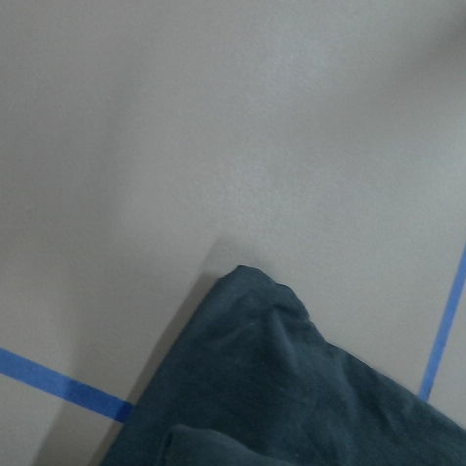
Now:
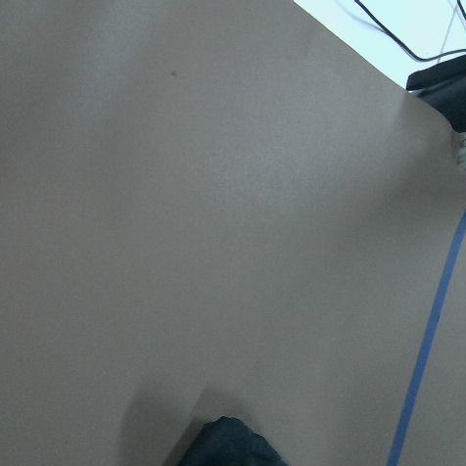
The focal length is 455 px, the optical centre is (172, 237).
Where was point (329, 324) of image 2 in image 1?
[360, 179]
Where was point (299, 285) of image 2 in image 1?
[326, 131]
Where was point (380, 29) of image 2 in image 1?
out of view
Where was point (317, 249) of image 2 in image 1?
[347, 92]
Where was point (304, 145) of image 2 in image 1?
out of view
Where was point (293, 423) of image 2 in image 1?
[318, 284]
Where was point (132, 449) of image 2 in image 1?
[134, 301]
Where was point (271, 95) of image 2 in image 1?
out of view
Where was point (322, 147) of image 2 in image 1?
out of view
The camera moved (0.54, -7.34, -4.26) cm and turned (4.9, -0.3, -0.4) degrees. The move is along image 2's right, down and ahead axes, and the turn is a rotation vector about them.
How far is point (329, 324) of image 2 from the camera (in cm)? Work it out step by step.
In image 1: (360, 179)
Lens distortion: small
Without the rotation = (360, 179) rotated by (-4.9, 0.3, 0.4) degrees = (362, 219)
Shift in y = 219 - 324 = -105 px
Pixels from centre = 219 - 237 = -18 px
Depth = (focal length * move down - pixels from centre * move ahead) / shift = (455 * (-7.34) - (-18) * (-4.26)) / (-105) = (-3339.7 - 76.68) / (-105) = -3416.38 / (-105) = 32.5 cm
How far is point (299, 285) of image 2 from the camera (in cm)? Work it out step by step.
In image 1: (326, 131)
Lens distortion: small
Without the rotation = (326, 131) rotated by (-4.9, 0.3, 0.4) degrees = (327, 172)
Shift in y = 172 - 285 = -113 px
Pixels from centre = 172 - 237 = -65 px
Depth = (focal length * move down - pixels from centre * move ahead) / shift = (455 * (-7.34) - (-65) * (-4.26)) / (-113) = (-3339.7 - 276.9) / (-113) = -3616.6 / (-113) = 32.0 cm
